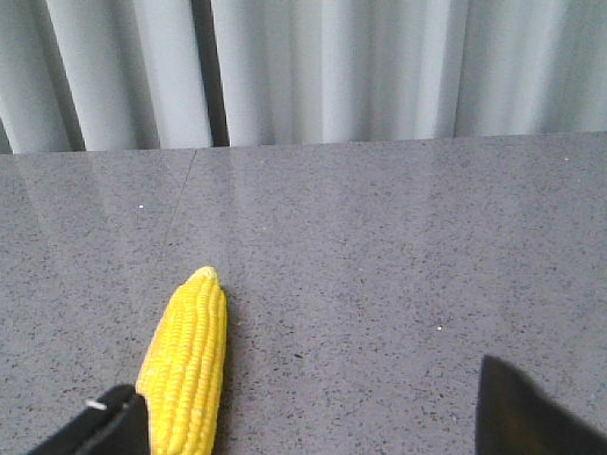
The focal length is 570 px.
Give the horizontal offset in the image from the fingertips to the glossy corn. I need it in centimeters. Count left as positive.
7.5
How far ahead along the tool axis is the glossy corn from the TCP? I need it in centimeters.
18.7
